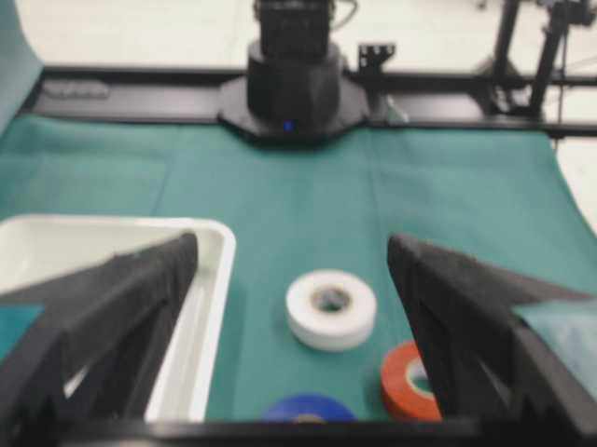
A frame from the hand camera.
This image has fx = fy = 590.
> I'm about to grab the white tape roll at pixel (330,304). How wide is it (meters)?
Approximately 0.075 meters.
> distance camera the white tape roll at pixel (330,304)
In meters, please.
It's about 0.527 meters away.
